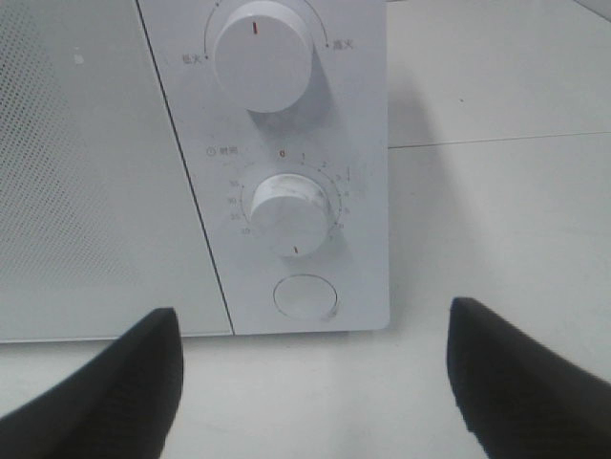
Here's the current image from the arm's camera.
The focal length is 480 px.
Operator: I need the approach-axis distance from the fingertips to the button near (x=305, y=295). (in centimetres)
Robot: Approximately 13.0 cm.
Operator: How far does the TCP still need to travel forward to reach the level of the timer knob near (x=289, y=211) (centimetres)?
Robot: Roughly 9.7 cm.
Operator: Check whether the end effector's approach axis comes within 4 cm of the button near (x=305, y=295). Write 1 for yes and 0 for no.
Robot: 0
